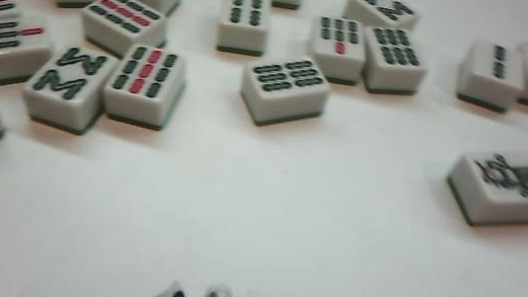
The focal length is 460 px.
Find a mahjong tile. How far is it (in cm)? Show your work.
Pixel: (285, 89)
Opposite edges: (243, 96), (328, 83)
Apparent size = √((328 - 243)² + (96 - 83)²) = 86 px
Physical size ≈ 4.9 cm
Distance = focal length · physical size / apparent size = 460 · 4.9 / 86 = 26.2 cm
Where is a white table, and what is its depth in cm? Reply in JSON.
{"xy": [314, 217], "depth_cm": 22.5}
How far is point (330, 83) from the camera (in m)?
0.297
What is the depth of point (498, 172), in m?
0.231
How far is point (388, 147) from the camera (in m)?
0.264
